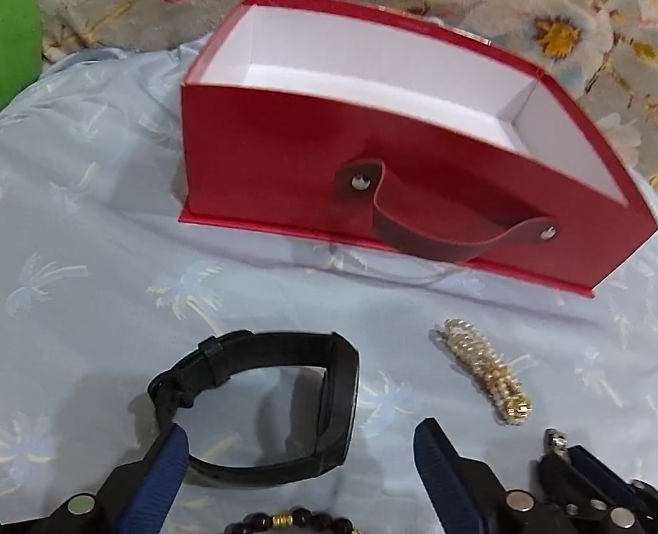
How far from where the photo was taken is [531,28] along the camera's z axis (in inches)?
14.33

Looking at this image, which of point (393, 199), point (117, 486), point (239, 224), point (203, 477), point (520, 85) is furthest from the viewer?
point (520, 85)

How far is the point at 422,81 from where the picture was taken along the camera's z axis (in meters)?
0.383

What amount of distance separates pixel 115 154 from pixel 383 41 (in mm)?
277

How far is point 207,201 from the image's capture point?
0.216m

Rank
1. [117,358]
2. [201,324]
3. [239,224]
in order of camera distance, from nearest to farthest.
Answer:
[117,358] < [201,324] < [239,224]

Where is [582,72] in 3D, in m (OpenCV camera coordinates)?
(0.354, -0.284, 0.403)

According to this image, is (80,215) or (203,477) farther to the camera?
(80,215)

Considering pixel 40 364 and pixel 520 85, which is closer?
pixel 40 364

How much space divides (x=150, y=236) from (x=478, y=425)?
0.661 feet

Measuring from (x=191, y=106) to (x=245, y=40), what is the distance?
20.5 cm

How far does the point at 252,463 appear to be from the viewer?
0.134m

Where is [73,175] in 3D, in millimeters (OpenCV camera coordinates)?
(-178, -72, 227)

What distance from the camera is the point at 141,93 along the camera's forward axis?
0.954 ft

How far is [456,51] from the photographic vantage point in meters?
0.350

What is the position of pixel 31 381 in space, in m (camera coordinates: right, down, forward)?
(-0.133, 0.047, 0.129)

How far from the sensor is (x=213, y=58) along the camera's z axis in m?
0.213

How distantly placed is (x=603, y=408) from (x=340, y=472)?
0.618ft

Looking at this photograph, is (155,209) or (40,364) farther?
(155,209)

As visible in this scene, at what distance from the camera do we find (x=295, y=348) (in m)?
0.151

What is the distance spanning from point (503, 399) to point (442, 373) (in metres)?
0.037

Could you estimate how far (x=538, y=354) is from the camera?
0.213m

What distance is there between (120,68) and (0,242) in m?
0.223
